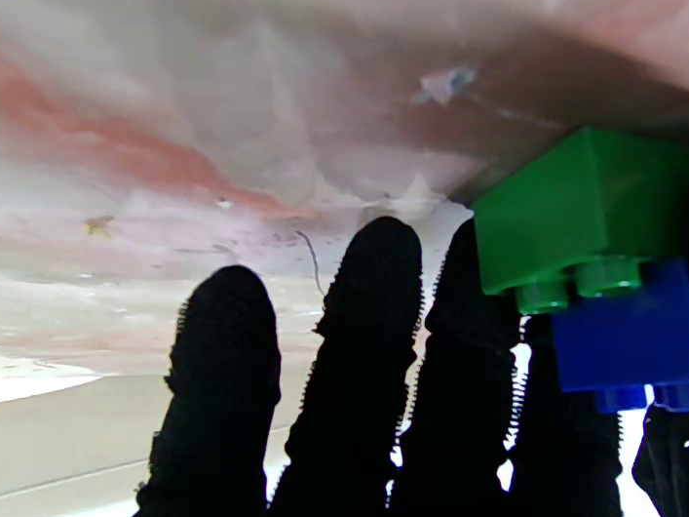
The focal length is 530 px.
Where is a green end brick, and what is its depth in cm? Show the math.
Location: (575, 219)
Edge pixels: (576, 132), (618, 293)
Size in the image = sqrt((618 - 576)^2 + (293 - 132)^2) = 166 px
True size: about 2.4 cm
Depth = focal length * true size / size in the image = 530 * 2.4 / 166 = 7.7 cm
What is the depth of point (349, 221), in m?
0.104
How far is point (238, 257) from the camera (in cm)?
13.1
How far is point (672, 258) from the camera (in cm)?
7.8
